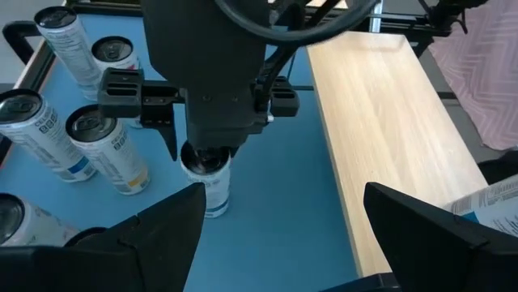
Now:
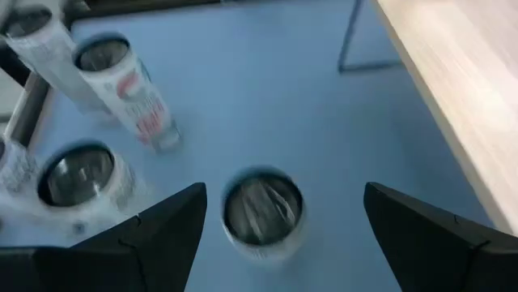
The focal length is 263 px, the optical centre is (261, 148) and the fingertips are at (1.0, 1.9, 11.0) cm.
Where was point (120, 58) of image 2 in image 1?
[125, 57]
